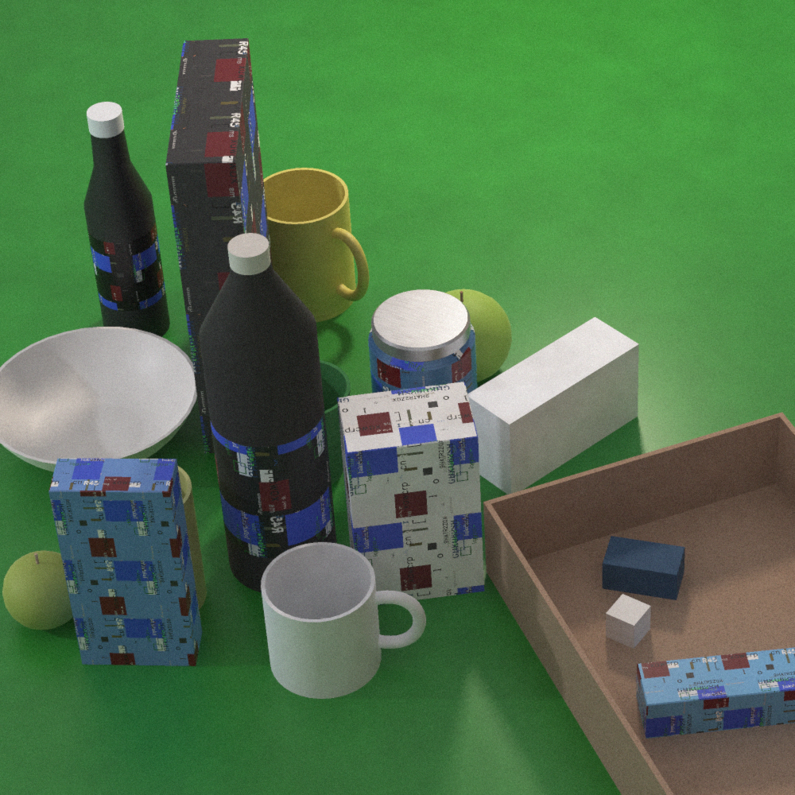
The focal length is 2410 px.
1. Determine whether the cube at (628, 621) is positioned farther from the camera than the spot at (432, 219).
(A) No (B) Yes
(A) No
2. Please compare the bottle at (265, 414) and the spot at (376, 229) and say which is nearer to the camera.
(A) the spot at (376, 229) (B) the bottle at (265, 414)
(B) the bottle at (265, 414)
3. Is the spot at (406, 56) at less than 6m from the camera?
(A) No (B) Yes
(B) Yes
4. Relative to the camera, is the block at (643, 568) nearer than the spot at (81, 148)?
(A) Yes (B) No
(A) Yes
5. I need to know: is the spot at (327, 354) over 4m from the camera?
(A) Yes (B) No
(B) No
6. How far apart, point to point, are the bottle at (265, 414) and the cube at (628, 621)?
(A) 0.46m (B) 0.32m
(B) 0.32m
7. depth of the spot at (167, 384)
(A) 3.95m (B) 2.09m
(B) 2.09m
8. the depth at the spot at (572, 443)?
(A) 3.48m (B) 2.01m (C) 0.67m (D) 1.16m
(B) 2.01m
